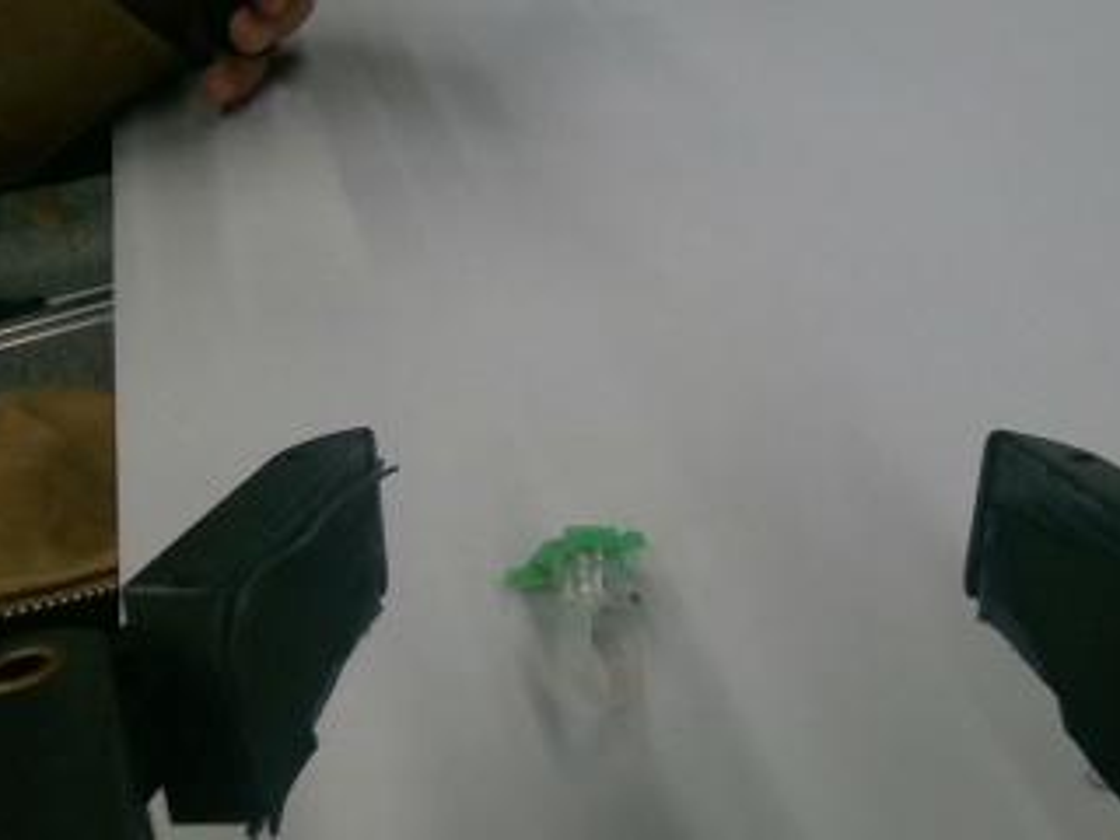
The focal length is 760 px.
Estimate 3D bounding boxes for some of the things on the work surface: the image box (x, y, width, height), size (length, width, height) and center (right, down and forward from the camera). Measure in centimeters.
1. green and clear plastic clip: [504, 525, 144, 182], [2.7, 2.6, 1.9], [0.3, 3.8, 14.6] cm

